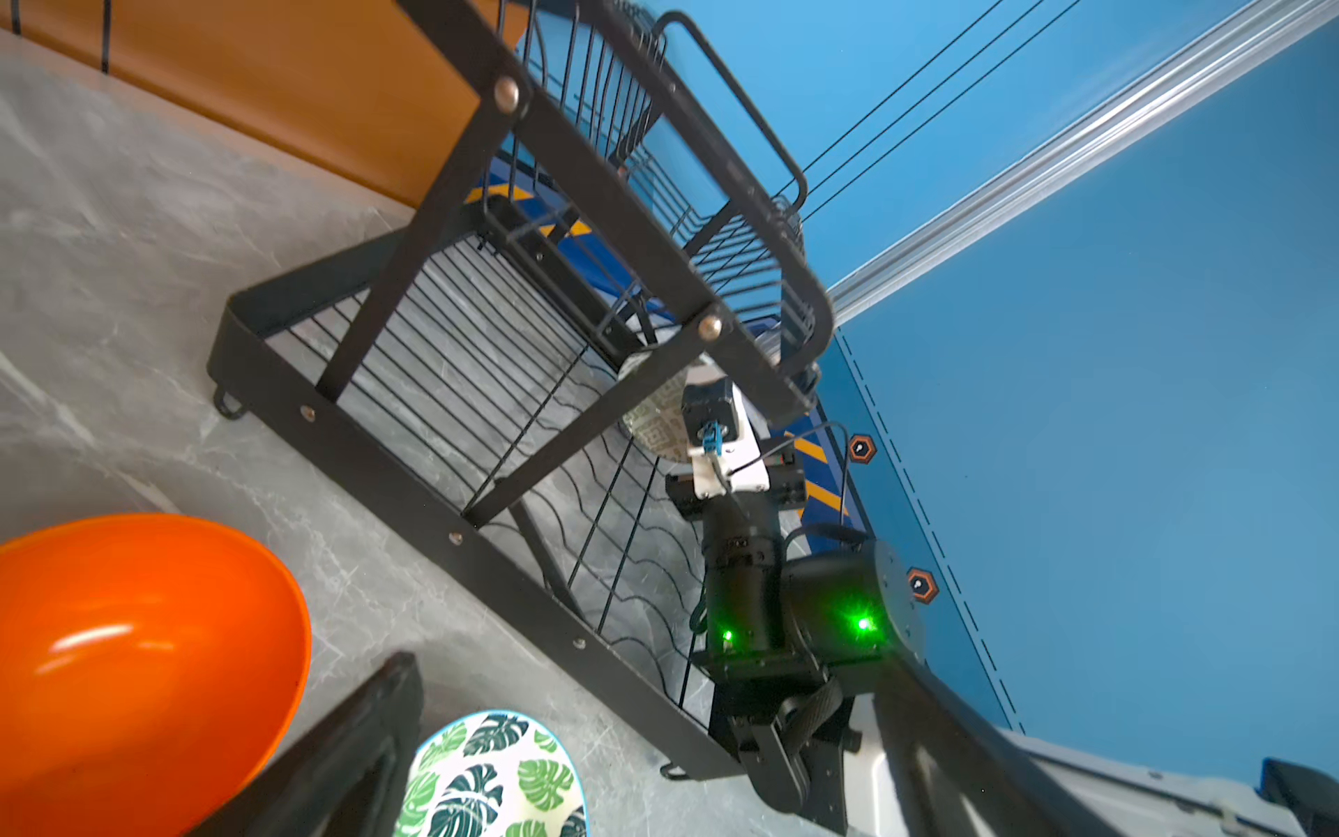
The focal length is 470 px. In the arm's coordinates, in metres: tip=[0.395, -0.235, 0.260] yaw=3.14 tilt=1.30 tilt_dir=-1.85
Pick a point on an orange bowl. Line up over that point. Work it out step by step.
Orange bowl: at (155, 629)
Going straight down, the gripper lands at: (297, 774)
Gap right in the picture ~ -0.077 m
Gap up in the picture ~ 0.040 m
Picture right, in the arm's axes = (cos(yaw), sin(yaw)) = (cos(3.14), sin(3.14)) = (-1.000, 0.002)
Picture up, in the arm's axes = (-sin(yaw), cos(yaw)) = (-0.002, -1.000)
Move = gap right * picture right + gap up * picture up = -0.077 * (-1.000, 0.002) + 0.040 * (-0.002, -1.000) = (0.077, -0.040) m
New position = tip + move = (0.395, -0.235) + (0.077, -0.040) = (0.472, -0.275) m
Length of the move = sqrt(0.077**2 + (-0.040)**2) = 0.087 m
Lined up already (within 0.02 m)? 0.087 >= 0.02, so no
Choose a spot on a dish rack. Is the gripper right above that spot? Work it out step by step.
Dish rack: at (429, 358)
Going straight down, the gripper lands at: (297, 774)
Gap right in the picture ~ -0.020 m, after correcting for the viewing angle (in raw pixels, the point is right of the landing spot)
Gap up in the picture ~ 0.246 m
Picture right, in the arm's axes = (cos(yaw), sin(yaw)) = (cos(3.14), sin(3.14)) = (-1.000, 0.002)
Picture up, in the arm's axes = (-sin(yaw), cos(yaw)) = (-0.002, -1.000)
Move = gap right * picture right + gap up * picture up = -0.020 * (-1.000, 0.002) + 0.246 * (-0.002, -1.000) = (0.020, -0.246) m
New position = tip + move = (0.395, -0.235) + (0.020, -0.246) = (0.415, -0.481) m
Length of the move = sqrt(0.020**2 + (-0.246)**2) = 0.247 m
Lined up (within 0.02 m)? 0.247 >= 0.02, so no
